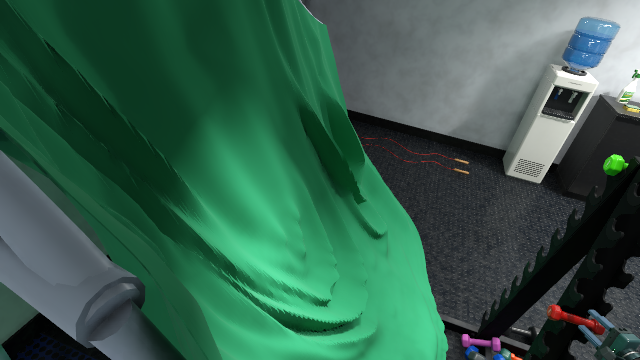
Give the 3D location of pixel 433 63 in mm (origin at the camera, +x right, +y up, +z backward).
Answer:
(1072, 1100, -3386)

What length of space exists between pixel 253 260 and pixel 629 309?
2.451m

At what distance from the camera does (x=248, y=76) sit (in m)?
1.210

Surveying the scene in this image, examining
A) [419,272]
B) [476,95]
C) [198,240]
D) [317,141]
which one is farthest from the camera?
[476,95]

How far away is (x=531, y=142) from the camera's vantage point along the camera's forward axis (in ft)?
10.223

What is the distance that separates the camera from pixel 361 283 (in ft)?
4.907

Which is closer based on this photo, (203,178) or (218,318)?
(218,318)

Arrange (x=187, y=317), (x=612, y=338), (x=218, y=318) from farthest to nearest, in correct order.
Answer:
(x=612, y=338) > (x=218, y=318) > (x=187, y=317)

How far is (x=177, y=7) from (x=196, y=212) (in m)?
0.563

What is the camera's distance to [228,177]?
1084mm

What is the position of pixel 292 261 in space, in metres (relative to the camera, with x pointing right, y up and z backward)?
(-0.098, -0.290, -1.276)

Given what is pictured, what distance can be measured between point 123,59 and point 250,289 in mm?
674

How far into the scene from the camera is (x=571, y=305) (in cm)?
111.9

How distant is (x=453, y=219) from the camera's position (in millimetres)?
2716

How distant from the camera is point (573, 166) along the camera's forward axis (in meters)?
3.162

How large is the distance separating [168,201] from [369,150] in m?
2.727

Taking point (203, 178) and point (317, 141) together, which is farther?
point (317, 141)

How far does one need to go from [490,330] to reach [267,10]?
180.4 cm

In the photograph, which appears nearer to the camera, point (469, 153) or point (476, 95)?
point (476, 95)

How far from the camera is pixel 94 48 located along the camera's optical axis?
0.772 metres

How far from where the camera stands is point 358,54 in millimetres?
3570

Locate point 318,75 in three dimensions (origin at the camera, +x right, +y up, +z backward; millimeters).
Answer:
(-9, 626, -2150)

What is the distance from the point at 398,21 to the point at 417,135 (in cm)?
114.4
